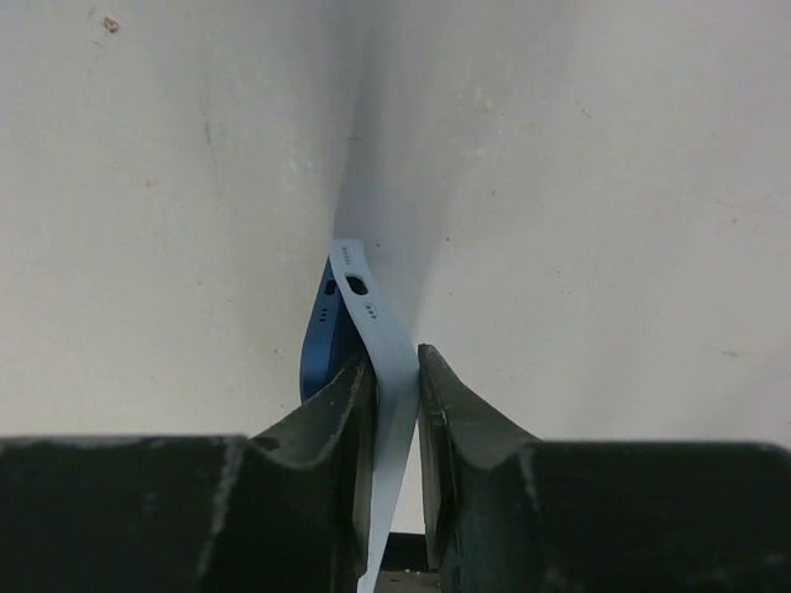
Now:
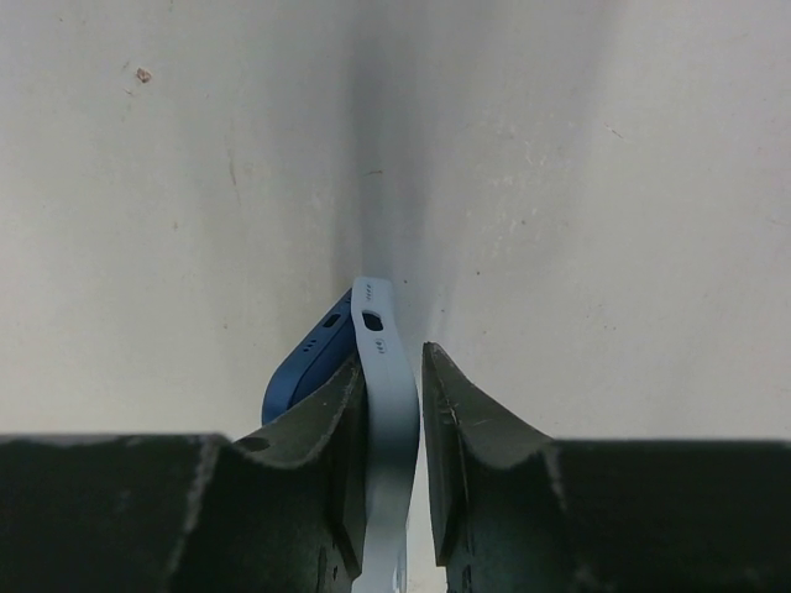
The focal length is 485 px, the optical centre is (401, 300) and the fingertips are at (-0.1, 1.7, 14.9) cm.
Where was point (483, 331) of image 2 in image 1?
[450, 293]
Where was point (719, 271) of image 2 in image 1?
[666, 245]
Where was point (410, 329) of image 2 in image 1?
[386, 290]
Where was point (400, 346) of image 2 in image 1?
[388, 309]
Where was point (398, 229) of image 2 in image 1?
[373, 195]
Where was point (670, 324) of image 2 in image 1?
[619, 290]
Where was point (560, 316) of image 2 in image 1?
[521, 281]
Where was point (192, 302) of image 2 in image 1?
[171, 258]
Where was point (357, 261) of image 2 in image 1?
[333, 224]
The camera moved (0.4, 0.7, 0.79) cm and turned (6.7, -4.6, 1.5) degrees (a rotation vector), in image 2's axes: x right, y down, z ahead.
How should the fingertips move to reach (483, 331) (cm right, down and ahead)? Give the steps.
Same point in image 1: (450, 293)
Lens distortion: small
With the camera's turn undone = (450, 293) rotated by (-6.7, 4.6, -1.5) degrees = (491, 348)
Disparity in y = 348 - 331 = 17 px
Pixels from centre = 348 - 300 = 48 px
Depth = (focal length · move down - pixels from centre · move ahead) / disparity = (485 · 0.7 - 48 · 0.79) / 17 = (339.5 - 37.92) / 17 = 301.58 / 17 = 17.7 cm
Right of the camera = (x - centre x) · depth / focal length = (483 - 401) · 17.7 / 485 = 3.0 cm
Down from the camera = (y - centre y) · depth / focal length = (331 - 300) · 17.7 / 485 = 1.1 cm
From the fingertips = (right, down, depth) - fingertips = (3.0, 1.1, 17.7) - (-0.1, 1.7, 14.9) = (3.1, -0.6, 2.8) cm
Between the fingers? no
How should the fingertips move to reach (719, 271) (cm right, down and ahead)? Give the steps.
Same point in image 1: (666, 245)
Lens distortion: small
With the camera's turn undone = (666, 245) rotated by (-6.7, 4.6, -1.5) degrees = (716, 293)
Disparity in y = 293 - 271 = 22 px
Pixels from centre = 293 - 300 = -7 px
Depth = (focal length · move down - pixels from centre · move ahead) / disparity = (485 · 0.7 - (-7) · 0.79) / 22 = (339.5 - (-5.53)) / 22 = 345.03 / 22 = 15.7 cm
Right of the camera ≈ 10.5 cm
Down from the camera ≈ -1.0 cm
From the fingertips = (right, down, depth) - fingertips = (10.5, -1.0, 15.7) - (-0.1, 1.7, 14.9) = (10.6, -2.7, 0.8) cm
Between the fingers? no
